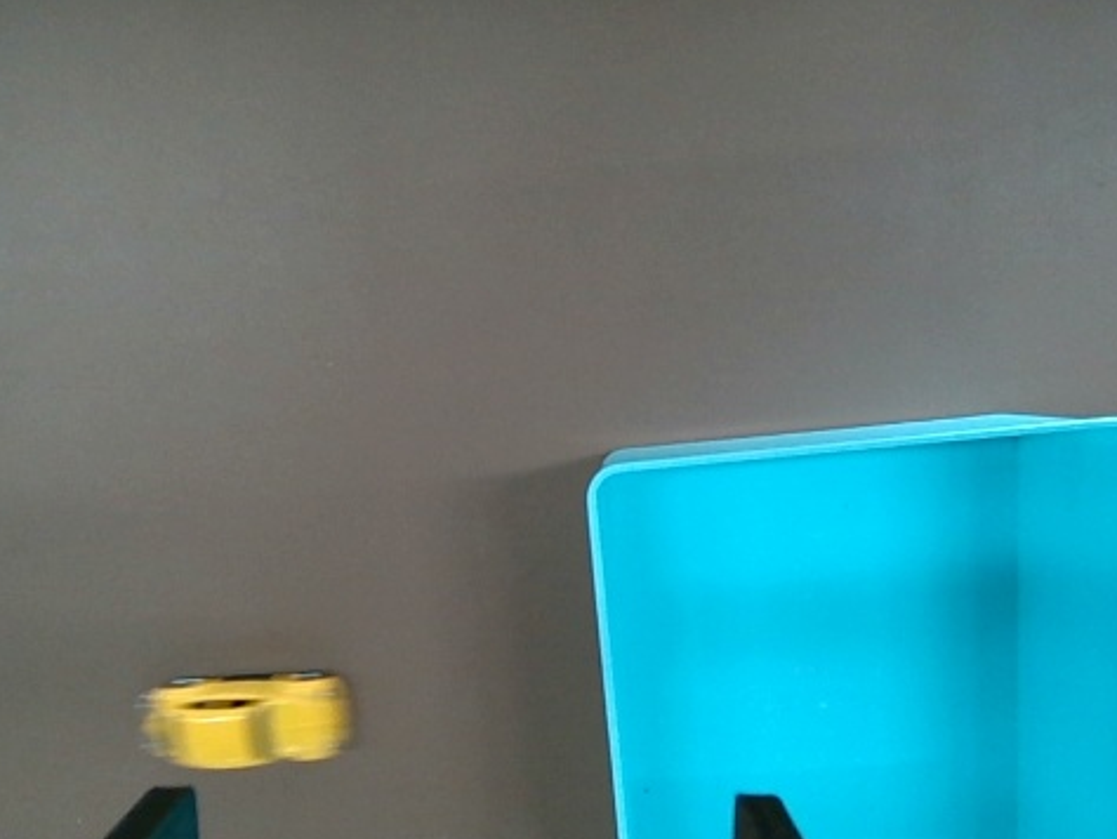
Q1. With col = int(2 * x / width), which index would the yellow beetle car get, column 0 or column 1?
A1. column 0

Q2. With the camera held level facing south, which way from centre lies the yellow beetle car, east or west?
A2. east

